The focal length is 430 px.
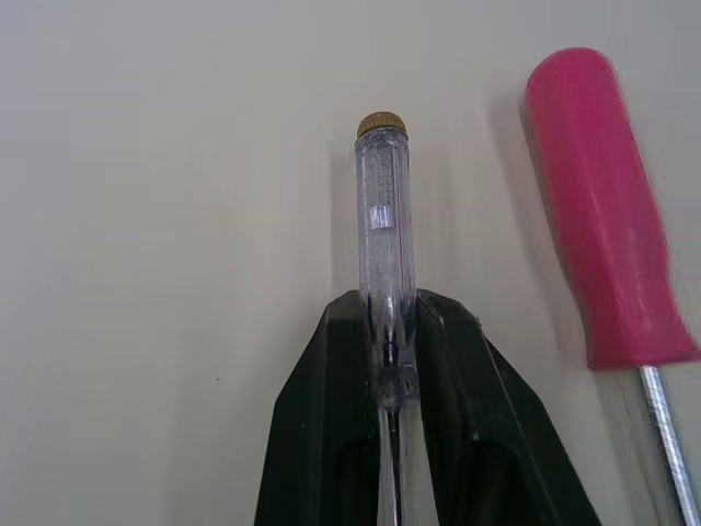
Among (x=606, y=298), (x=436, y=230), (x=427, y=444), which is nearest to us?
(x=427, y=444)

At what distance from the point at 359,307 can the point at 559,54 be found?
0.094 metres

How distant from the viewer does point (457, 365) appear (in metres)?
0.068

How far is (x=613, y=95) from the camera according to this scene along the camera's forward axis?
0.116 m

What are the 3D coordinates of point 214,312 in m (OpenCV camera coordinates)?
(-0.037, 0.013, 0.115)

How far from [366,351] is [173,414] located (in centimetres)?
6.2

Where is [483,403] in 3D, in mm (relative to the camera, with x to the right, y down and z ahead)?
(19, 20, 62)

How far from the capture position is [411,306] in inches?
3.67

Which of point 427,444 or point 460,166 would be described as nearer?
point 427,444

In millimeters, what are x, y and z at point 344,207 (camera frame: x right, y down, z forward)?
(-3, -16, 124)

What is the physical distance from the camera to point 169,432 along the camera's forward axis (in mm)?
105

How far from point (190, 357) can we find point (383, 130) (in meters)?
0.078

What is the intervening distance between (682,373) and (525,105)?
0.087 metres

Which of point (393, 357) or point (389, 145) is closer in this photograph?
point (393, 357)

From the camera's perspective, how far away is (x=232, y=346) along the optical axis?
0.112 m

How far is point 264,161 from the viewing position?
0.131 m

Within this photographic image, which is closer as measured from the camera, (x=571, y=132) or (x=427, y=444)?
(x=427, y=444)

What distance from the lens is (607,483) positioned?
0.323 feet

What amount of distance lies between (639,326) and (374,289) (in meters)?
0.061

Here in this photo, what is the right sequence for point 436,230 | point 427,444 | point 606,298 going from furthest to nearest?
point 436,230
point 606,298
point 427,444

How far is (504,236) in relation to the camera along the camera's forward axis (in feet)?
0.396

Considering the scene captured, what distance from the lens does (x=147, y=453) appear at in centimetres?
10.3

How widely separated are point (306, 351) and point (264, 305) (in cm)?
4.4
